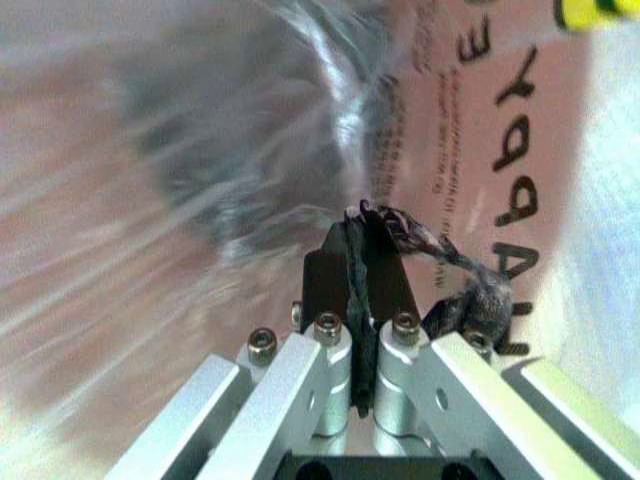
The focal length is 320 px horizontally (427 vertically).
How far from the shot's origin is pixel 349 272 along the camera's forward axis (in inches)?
4.57

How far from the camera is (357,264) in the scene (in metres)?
0.117
